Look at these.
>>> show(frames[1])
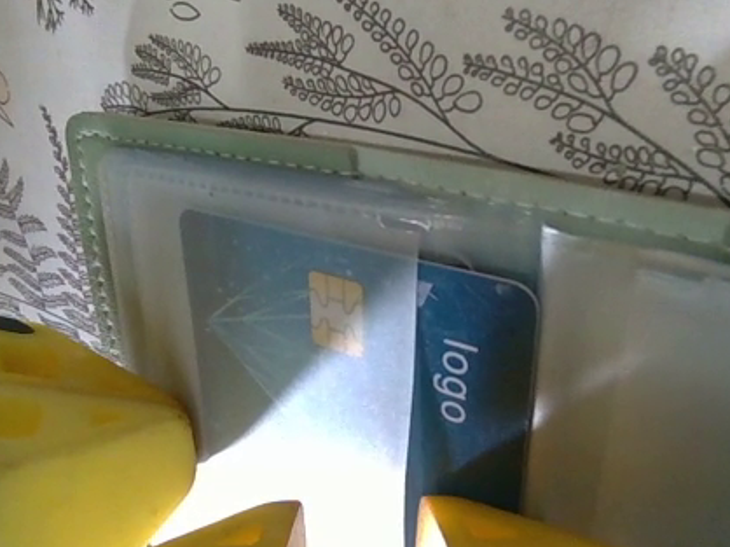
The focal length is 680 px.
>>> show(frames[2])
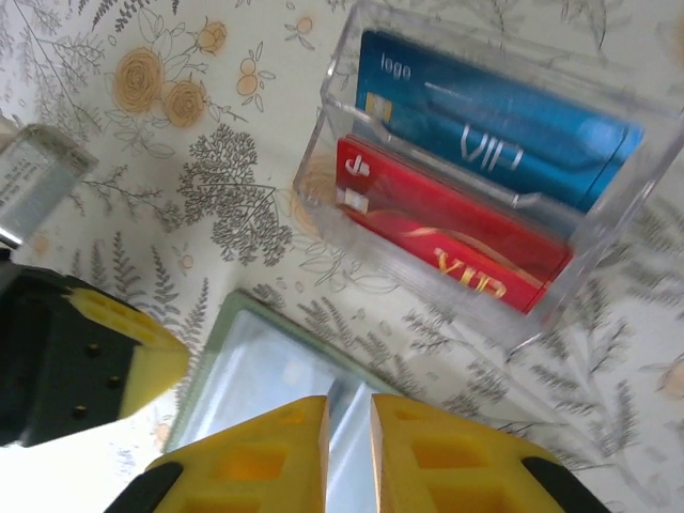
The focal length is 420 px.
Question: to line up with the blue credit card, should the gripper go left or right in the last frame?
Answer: Right.

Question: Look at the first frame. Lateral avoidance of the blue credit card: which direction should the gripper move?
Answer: Left.

